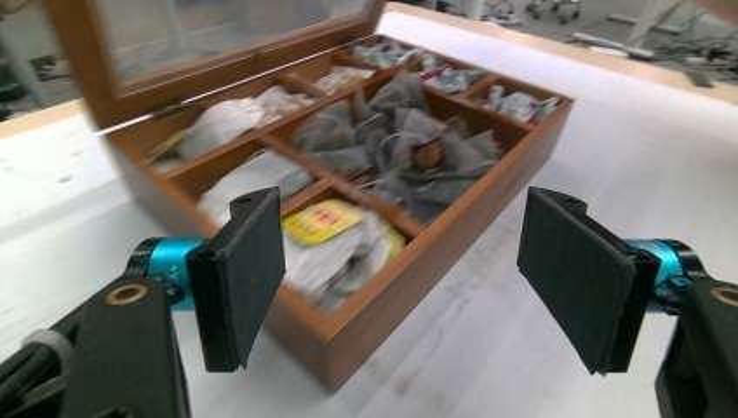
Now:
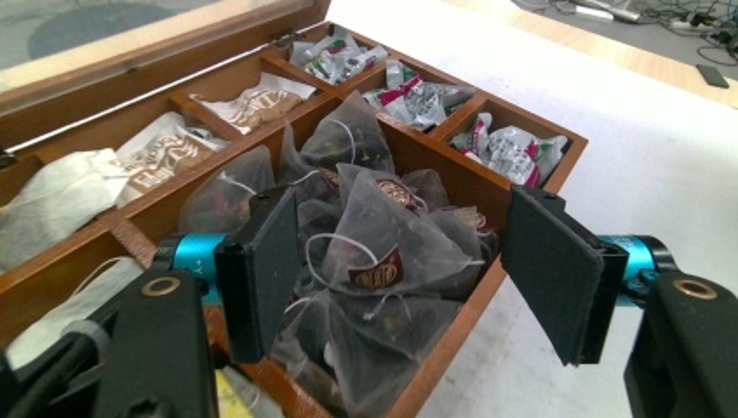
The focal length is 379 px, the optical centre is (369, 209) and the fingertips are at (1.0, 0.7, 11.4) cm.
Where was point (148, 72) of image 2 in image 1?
[263, 59]
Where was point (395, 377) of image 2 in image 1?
[440, 213]
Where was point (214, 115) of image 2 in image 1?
[308, 85]
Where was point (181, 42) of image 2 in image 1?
[284, 40]
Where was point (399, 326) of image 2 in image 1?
[441, 193]
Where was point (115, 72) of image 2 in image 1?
[247, 55]
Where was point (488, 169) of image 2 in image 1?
[499, 114]
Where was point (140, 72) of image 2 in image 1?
[259, 57]
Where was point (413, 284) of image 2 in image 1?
[450, 172]
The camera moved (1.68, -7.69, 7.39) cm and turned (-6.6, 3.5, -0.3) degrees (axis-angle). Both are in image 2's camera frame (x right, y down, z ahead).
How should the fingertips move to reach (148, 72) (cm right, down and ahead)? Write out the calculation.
In image 1: (263, 59)
Lens distortion: small
With the camera's turn undone = (263, 59) rotated by (6.6, -3.5, 0.3) degrees = (232, 1)
Shift in x = 232 - 148 = 84 px
Pixels from centre = 232 - 369 = -137 px
Depth = (focal length * move right - pixels from centre * move ahead) / shift = (379 * 1.68 - (-137) * 7.39) / 84 = (636.72 - (-1012.43)) / 84 = 1649.15 / 84 = 19.6 cm
Right of the camera = (x - centre x) * depth / focal length = (148 - 369) * 19.6 / 379 = -11.4 cm
Down from the camera = (y - centre y) * depth / focal length = (72 - 209) * 19.6 / 379 = -7.1 cm
From the fingertips = (right, down, depth) - fingertips = (-11.4, -7.1, 19.6) - (1.0, 0.7, 11.4) = (-12.4, -7.8, 8.2) cm
Would closing now pinch that exact spot? no
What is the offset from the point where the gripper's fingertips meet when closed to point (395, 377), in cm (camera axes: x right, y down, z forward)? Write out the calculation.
In image 1: (440, 213)
Lens distortion: small
With the camera's turn undone = (440, 213) rotated by (6.6, -3.5, 0.3) degrees = (417, 170)
Shift in y = 170 - 377 = -207 px
Pixels from centre = 170 - 209 = -39 px
Depth = (focal length * move down - pixels from centre * move ahead) / shift = (379 * (-7.69) - (-39) * 7.39) / (-207) = (-2914.51 - (-288.21)) / (-207) = -2626.3 / (-207) = 12.7 cm
Right of the camera = (x - centre x) * depth / focal length = (395 - 369) * 12.7 / 379 = 0.9 cm
Down from the camera = (y - centre y) * depth / focal length = (377 - 209) * 12.7 / 379 = 5.6 cm
From the fingertips = (right, down, depth) - fingertips = (0.9, 5.6, 12.7) - (1.0, 0.7, 11.4) = (-0.1, 4.9, 1.3) cm
Would closing now pinch that exact spot? no
